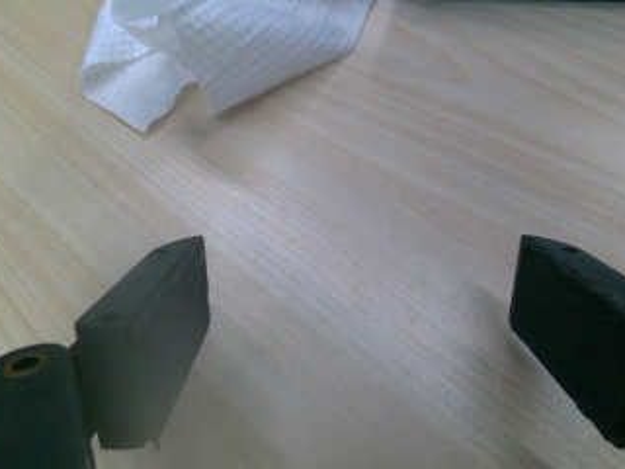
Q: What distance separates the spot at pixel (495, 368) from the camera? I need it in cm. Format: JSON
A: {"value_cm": 10.5}
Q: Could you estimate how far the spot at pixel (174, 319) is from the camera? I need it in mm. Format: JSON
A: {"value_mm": 79}
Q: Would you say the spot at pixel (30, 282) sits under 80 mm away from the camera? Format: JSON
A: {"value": false}
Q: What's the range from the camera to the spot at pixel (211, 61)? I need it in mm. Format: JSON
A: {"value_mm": 132}
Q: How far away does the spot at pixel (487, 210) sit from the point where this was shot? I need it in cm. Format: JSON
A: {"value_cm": 12.6}
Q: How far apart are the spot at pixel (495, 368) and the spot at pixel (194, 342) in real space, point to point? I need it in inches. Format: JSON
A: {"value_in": 2.9}
